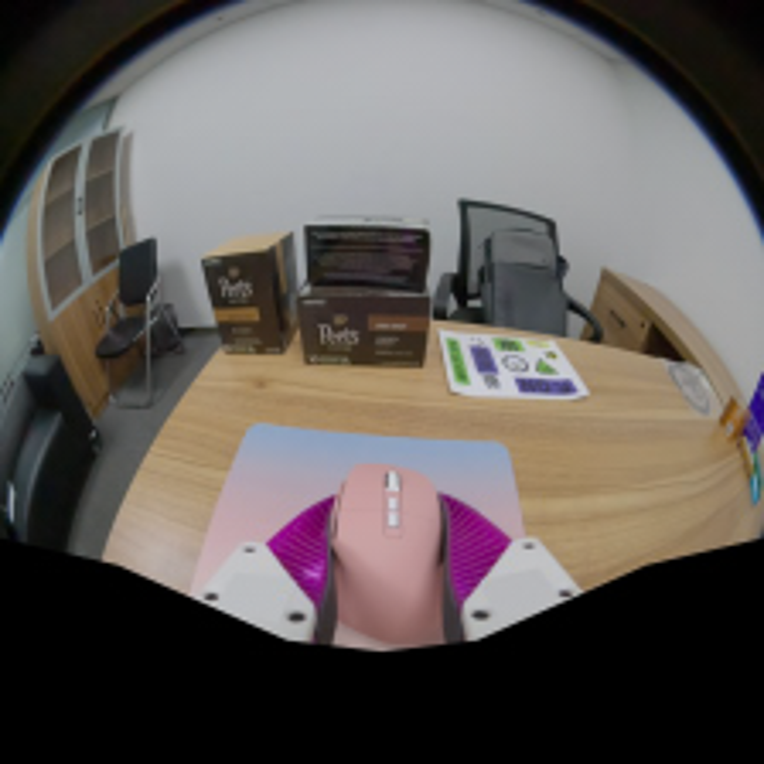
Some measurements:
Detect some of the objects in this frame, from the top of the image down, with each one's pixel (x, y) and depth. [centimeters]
- black mesh office chair: [509, 271], 90.2 cm
- brown coffee box: [250, 277], 31.6 cm
- brown coffee box: [339, 325], 33.4 cm
- white sticker sheet: [492, 366], 37.8 cm
- pink and blue mousepad: [387, 537], 11.1 cm

